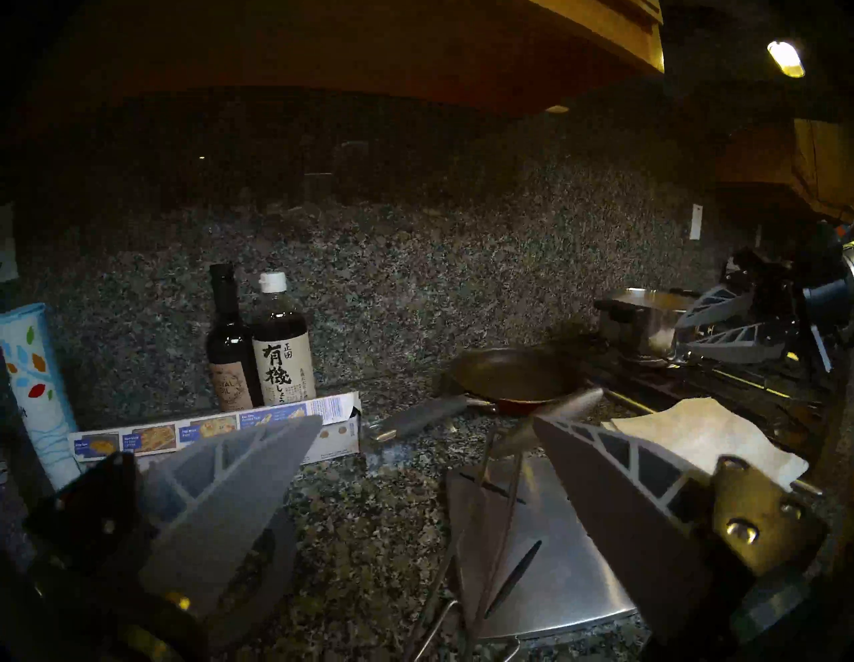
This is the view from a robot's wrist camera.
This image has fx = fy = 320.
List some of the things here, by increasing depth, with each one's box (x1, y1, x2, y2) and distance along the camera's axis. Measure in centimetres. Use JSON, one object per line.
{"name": "paper towel", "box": [612, 398, 809, 491], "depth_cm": 33.1}
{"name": "white cardboard box", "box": [68, 391, 361, 464], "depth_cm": 35.8}
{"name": "soy sauce bottle", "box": [252, 272, 316, 405], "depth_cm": 37.4}
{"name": "dark glass bottle", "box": [206, 263, 264, 411], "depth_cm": 38.4}
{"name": "stainless steel pot", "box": [594, 288, 699, 361], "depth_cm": 49.0}
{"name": "black frying pan", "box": [368, 347, 579, 442], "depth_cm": 51.6}

